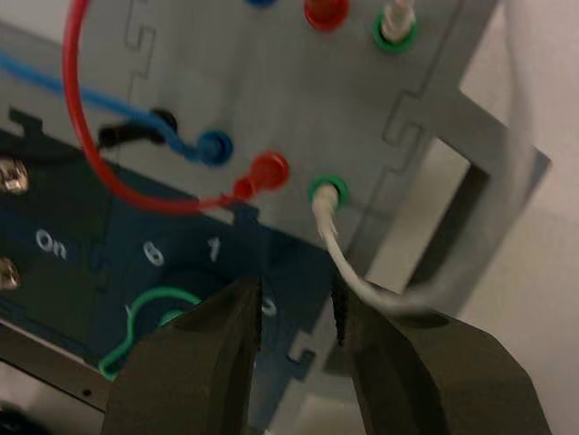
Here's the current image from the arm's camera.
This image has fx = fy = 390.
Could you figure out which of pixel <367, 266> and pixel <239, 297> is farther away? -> pixel <367, 266>
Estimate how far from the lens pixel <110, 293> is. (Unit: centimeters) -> 17.9cm
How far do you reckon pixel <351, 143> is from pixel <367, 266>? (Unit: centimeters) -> 4.8cm
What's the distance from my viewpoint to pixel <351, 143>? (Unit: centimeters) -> 13.7cm
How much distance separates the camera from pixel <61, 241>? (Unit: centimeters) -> 17.6cm
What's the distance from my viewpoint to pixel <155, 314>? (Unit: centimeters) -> 15.1cm
